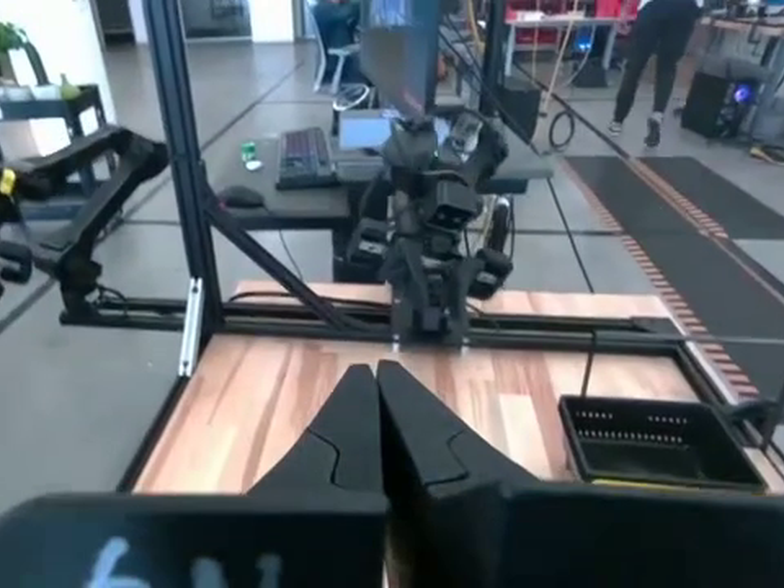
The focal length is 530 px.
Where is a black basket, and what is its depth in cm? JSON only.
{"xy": [642, 441], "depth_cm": 58.0}
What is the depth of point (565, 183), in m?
3.709
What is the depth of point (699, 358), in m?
0.773
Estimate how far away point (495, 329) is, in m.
0.874
